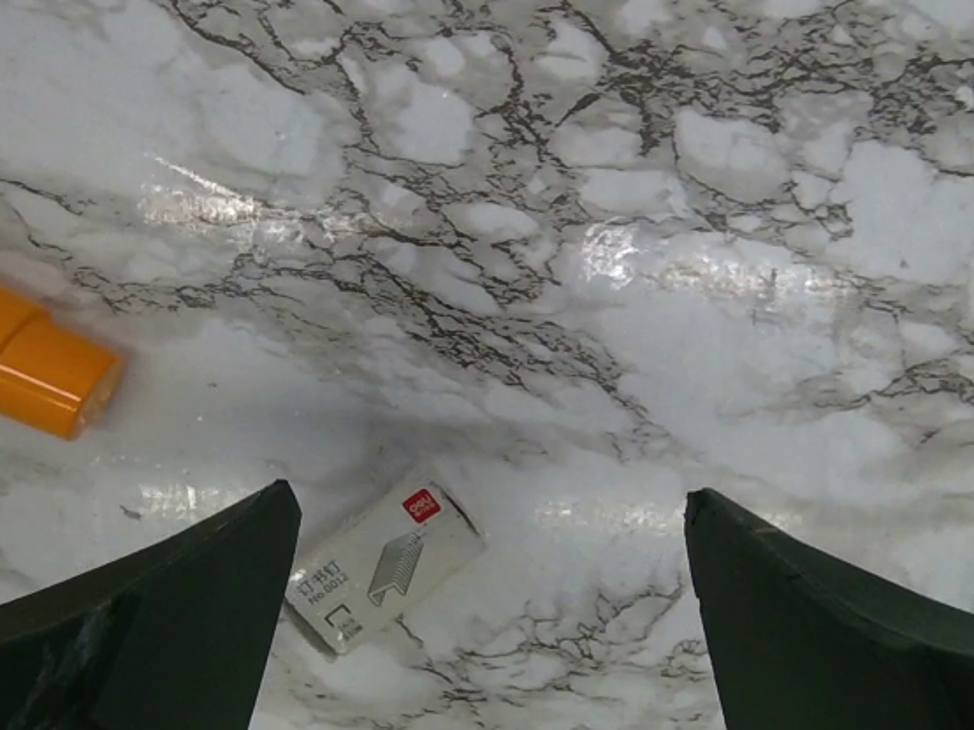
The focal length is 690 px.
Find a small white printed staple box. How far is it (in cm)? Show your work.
Position in the image: (385, 560)
Edge pixels: (306, 621), (456, 505)
Span in the image = sqrt((456 - 306)**2 + (621 - 505)**2) = 190 px
True span ~ 5.4 cm
Distance from the camera = focal length * true span / span in the image = 690 * 5.4 / 190 = 19.6 cm
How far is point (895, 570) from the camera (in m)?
0.252
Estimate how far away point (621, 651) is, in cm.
23.7
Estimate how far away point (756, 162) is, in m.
0.211
